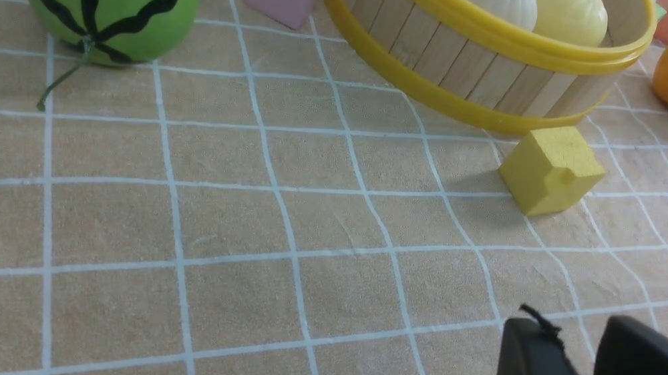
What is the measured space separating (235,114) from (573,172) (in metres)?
0.18

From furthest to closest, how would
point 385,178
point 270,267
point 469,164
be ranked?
point 469,164 > point 385,178 > point 270,267

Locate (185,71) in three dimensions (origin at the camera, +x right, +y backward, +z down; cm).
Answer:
(-7.8, -32.1, -6.1)

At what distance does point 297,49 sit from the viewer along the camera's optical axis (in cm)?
36.4

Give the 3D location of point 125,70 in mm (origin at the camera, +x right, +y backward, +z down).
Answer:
(-105, -307, -59)

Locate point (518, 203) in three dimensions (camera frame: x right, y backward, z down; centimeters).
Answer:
(10.6, -34.6, 0.9)

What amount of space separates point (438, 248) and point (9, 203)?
19.4 cm

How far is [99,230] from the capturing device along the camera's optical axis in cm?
24.8

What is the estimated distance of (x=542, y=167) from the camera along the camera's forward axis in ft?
1.08

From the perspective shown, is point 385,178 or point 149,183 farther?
point 385,178

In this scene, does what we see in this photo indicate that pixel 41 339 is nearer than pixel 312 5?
Yes

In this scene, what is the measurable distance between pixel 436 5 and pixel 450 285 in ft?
0.50

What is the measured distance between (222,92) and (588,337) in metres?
0.23

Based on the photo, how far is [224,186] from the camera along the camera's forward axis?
0.928 feet

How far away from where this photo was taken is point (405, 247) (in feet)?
0.97

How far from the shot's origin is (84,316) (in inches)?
8.87

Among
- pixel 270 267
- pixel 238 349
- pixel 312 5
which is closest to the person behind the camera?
pixel 238 349

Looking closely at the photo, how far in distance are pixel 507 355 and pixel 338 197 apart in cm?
19.8

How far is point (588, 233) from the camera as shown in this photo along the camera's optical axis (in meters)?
0.35

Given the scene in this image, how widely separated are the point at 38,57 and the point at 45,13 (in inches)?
1.35

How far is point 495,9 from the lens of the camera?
0.35m

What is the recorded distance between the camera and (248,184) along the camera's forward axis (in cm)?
28.8

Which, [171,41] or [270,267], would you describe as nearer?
[270,267]
